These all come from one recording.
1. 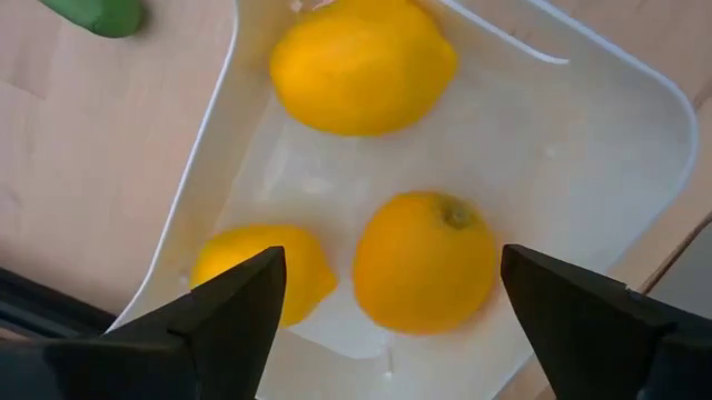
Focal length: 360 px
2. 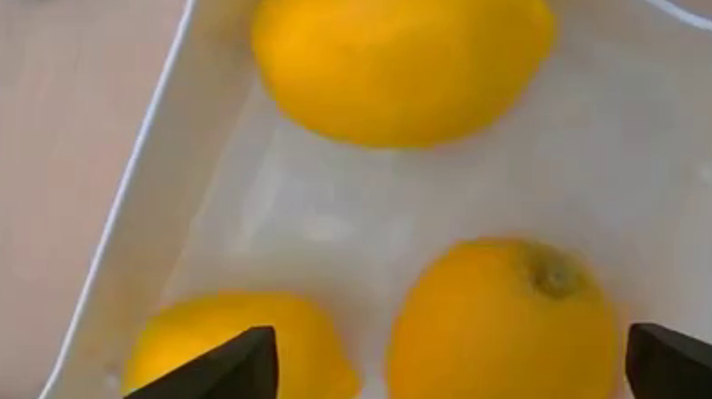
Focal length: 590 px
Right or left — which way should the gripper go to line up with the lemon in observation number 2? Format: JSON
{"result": "left"}

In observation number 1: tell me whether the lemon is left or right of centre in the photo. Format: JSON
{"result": "left"}

